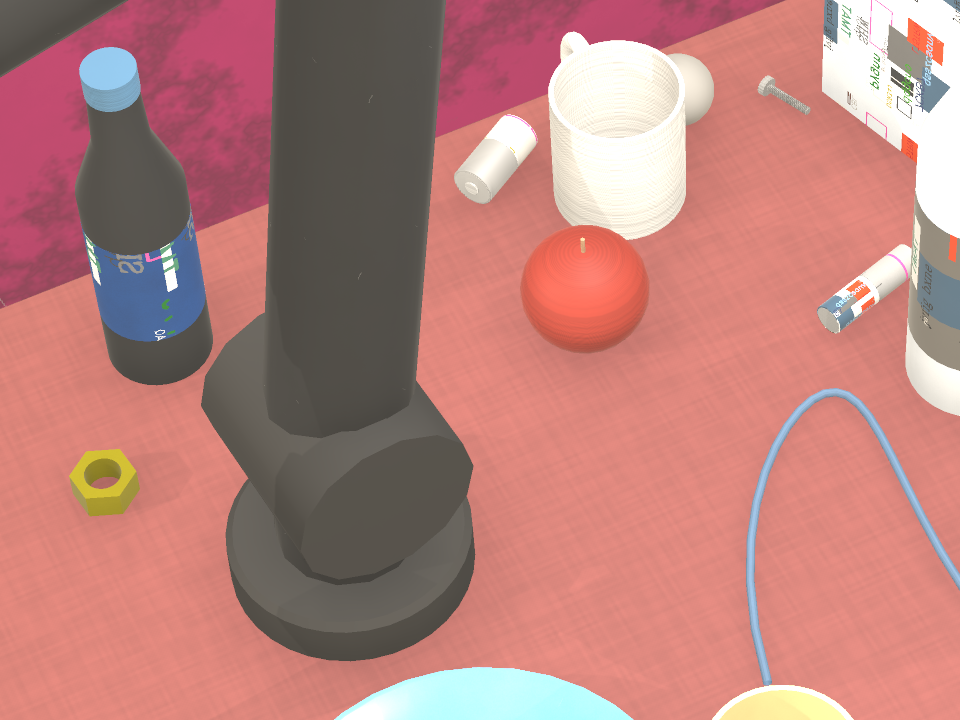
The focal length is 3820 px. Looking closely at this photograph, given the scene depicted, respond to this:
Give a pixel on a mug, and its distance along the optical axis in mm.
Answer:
[617, 107], 2213 mm

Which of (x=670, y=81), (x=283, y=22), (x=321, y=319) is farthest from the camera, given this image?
(x=670, y=81)

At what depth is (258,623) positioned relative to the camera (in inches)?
79.96

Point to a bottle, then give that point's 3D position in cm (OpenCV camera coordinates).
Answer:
(139, 232), at (-18.2, -6.8, 204.1)

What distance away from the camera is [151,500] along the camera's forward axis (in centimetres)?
209.6

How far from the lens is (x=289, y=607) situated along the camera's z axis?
200.6 centimetres

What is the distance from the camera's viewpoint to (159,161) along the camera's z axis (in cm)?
202.9

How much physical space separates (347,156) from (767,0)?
842 millimetres

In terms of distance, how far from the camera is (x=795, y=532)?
6.762 feet

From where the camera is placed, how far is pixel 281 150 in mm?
1791

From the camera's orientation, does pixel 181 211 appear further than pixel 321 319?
Yes

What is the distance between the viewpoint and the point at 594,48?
2.170 meters

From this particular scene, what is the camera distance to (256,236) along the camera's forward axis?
220.8 centimetres

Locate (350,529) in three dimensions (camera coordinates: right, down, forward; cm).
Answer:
(-6.6, 8.6, 193.9)

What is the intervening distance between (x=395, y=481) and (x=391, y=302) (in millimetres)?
119

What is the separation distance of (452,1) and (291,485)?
0.577m

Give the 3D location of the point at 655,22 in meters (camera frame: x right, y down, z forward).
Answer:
(0.116, -0.223, 2.520)

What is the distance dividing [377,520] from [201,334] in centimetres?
23.6

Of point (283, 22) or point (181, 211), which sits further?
point (181, 211)
